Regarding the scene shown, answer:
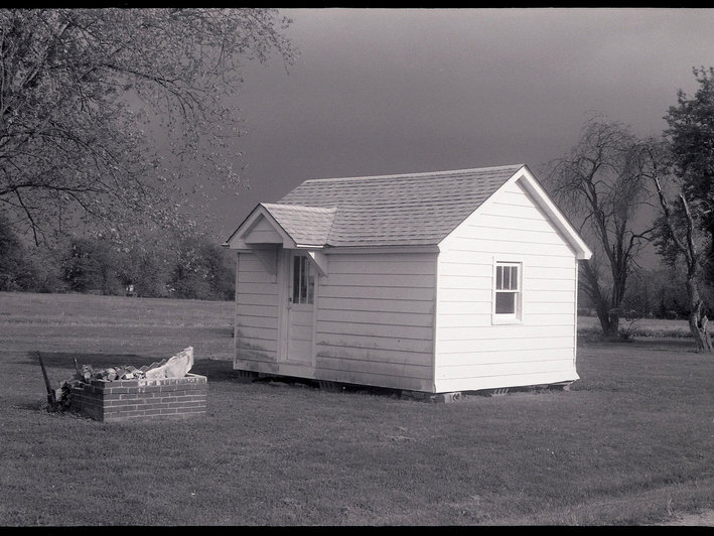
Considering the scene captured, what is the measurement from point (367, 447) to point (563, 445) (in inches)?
107

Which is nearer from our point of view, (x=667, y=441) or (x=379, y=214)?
(x=667, y=441)

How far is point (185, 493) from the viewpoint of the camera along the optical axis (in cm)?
828

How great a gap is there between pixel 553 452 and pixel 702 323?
25.8 meters

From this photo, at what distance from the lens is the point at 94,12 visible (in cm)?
1455

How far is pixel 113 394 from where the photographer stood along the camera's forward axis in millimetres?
11814

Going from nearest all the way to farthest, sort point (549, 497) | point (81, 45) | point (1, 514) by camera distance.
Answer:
point (1, 514)
point (549, 497)
point (81, 45)

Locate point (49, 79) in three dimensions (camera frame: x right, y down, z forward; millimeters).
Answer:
(-5520, -3394, 15240)

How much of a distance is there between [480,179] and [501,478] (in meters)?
8.98

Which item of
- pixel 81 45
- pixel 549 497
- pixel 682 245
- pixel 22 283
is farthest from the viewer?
pixel 22 283

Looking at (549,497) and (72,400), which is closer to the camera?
(549,497)

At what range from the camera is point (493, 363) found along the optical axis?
16568mm

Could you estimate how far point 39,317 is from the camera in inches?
1620

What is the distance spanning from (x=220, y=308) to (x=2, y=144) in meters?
36.1

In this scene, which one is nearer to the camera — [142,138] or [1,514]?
[1,514]

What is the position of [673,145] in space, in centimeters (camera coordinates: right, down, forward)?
(1561, -604, 4135)

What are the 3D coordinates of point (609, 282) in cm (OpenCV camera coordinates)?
(1369, 79, 4541)

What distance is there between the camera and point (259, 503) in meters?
8.02

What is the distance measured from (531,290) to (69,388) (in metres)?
9.34

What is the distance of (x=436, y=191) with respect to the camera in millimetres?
17663

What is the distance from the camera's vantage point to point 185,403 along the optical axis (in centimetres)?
1238

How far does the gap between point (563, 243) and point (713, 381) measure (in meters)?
5.68

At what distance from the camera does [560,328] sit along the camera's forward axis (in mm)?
18352
